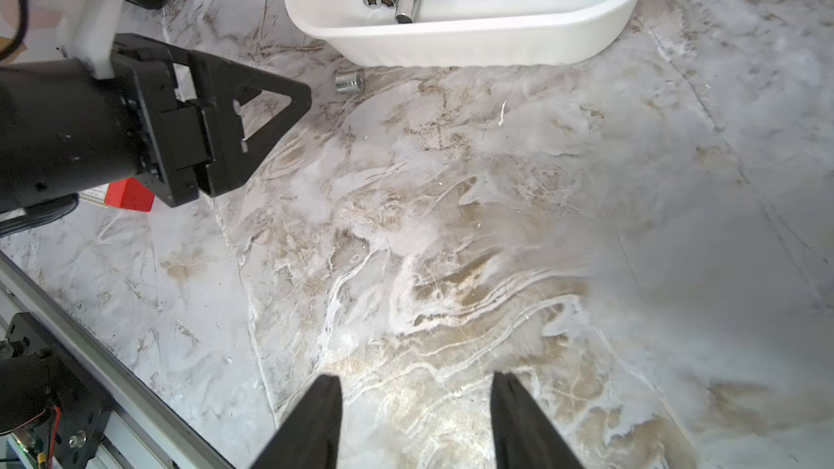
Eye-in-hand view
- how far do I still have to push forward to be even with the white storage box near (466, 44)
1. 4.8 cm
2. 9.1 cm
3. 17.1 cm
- 3
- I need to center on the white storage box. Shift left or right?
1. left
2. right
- 2
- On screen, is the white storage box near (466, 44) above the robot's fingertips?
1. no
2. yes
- 2
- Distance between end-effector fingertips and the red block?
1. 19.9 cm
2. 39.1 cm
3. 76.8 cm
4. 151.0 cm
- 2
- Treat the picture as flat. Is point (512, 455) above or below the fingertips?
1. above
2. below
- 2
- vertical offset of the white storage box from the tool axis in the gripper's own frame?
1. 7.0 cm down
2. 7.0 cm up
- 2
